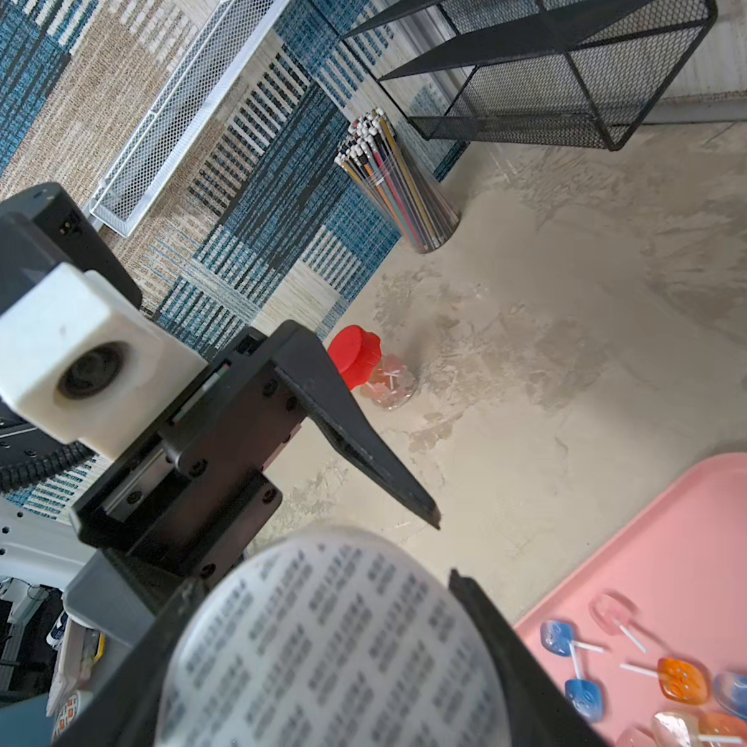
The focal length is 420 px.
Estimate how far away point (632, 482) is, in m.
0.318
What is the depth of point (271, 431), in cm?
17.5
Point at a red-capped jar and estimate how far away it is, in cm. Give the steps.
Pixel: (370, 369)
Edges: (337, 333), (401, 403)
Apparent span = sqrt((401 - 337)^2 + (403 - 333)^2) = 95 px
True span ≈ 11.4 cm
Distance from the camera = focal length * true span / apparent span = 420 * 11.4 / 95 = 50.4 cm
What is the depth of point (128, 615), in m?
0.131
